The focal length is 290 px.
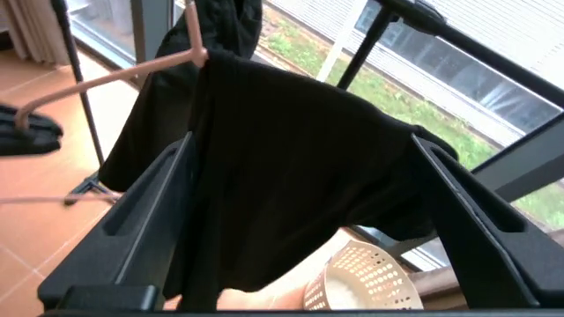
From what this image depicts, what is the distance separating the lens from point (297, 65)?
107.3cm

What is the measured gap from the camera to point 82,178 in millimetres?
1224

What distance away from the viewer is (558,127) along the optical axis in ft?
2.626

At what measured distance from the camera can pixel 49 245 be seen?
3.487 feet
